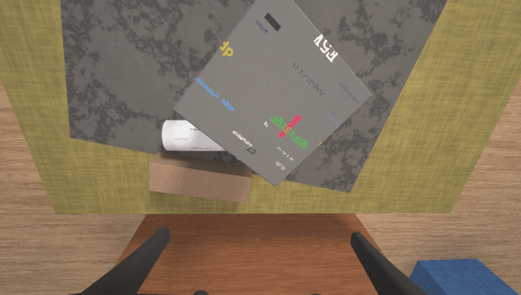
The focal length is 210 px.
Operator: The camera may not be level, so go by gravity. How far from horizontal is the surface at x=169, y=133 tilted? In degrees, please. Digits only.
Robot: 28
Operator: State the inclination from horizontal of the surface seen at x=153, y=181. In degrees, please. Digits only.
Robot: 0
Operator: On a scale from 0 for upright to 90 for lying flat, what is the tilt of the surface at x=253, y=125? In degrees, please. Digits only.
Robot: 90
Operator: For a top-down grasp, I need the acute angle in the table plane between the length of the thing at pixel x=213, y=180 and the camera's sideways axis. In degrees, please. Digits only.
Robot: 12
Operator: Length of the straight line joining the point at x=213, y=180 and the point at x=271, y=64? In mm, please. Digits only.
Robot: 239
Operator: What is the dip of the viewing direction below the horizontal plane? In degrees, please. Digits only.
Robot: 67
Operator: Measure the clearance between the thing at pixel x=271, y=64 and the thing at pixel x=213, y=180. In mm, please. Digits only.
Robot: 89
